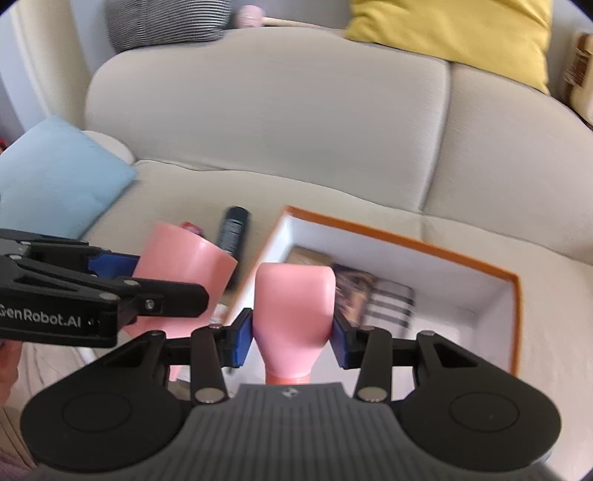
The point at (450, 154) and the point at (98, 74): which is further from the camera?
the point at (98, 74)

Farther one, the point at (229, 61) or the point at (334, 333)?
the point at (229, 61)

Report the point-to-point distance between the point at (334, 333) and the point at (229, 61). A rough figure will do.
0.46 meters

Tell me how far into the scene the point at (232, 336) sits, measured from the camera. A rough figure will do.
0.10 meters

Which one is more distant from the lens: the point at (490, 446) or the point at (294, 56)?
the point at (294, 56)

